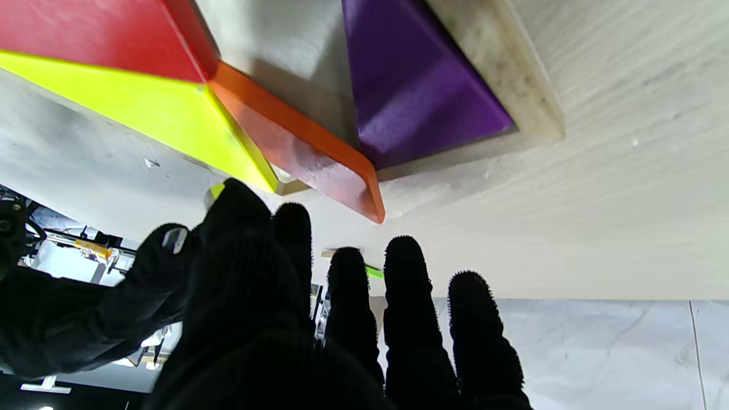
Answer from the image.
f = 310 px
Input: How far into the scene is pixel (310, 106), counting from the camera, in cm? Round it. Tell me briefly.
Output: It's 12 cm away.
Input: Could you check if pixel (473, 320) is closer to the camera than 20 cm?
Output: Yes.
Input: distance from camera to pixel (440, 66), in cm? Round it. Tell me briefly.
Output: The camera is 8 cm from pixel (440, 66).
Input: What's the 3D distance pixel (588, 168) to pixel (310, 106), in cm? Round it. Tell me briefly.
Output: Somewhere around 11 cm.
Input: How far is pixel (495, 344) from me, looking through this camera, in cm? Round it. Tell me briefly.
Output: 11 cm, roughly.
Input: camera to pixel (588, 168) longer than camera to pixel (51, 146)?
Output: No.
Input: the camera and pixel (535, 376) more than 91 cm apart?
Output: No.
